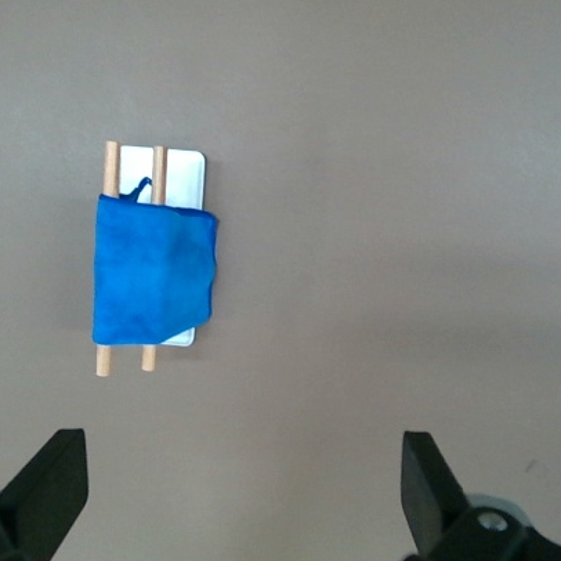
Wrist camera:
Operator: Find the gripper displacement, left-right and up-down in the camera view, that aligns it with the cloth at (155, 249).
Robot: In the plane at right angles to the fingers, the tool must move to align with the cloth by 115 mm to the left and 41 mm up.
Operator: distance camera the cloth
Robot: The cloth appears at a camera distance of 544 mm.
